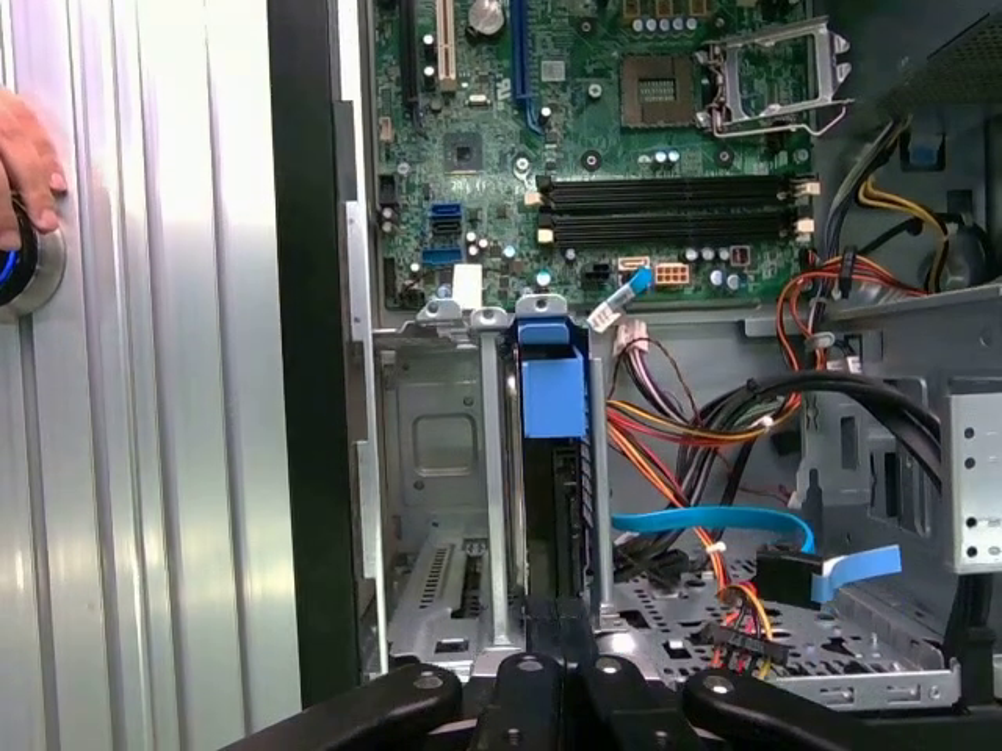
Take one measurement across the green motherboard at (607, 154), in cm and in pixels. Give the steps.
Real size: about 24.2 cm
Endpoints: (378, 154), (810, 154)
Apparent size = 810 - 378 = 432 px
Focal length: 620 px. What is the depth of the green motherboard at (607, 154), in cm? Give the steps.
Distance = focal length * real size / apparent size = 620 * 24.2 / 432 = 34.7 cm
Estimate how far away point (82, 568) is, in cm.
36.3
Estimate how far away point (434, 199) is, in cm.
34.4
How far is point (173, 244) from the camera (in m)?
0.363
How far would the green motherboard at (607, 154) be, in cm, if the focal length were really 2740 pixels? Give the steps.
Distance = focal length * real size / apparent size = 2740 * 24.2 / 432 = 153.5 cm
